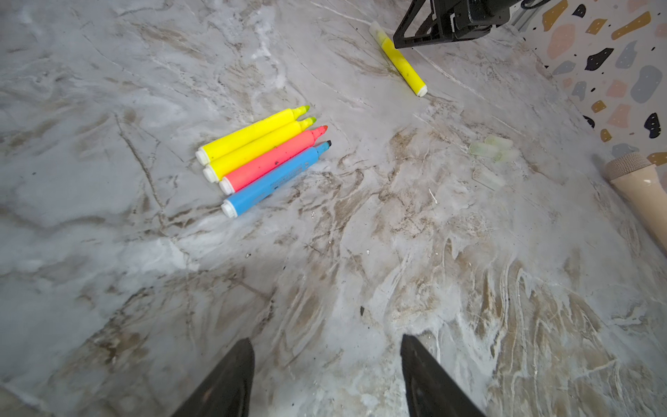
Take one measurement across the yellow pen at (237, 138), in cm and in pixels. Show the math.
Real size ≈ 11.6 cm
Opposite edges: (197, 159), (303, 106)
Size in the image = √((303 − 197)² + (159 − 106)²) = 119 px
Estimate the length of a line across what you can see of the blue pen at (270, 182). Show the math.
Real size ≈ 11.7 cm
Opposite edges: (223, 212), (330, 146)
Size in the image = √((330 − 223)² + (212 − 146)²) = 126 px
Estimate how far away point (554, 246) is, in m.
0.30
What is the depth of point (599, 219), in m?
0.35
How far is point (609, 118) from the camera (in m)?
0.50
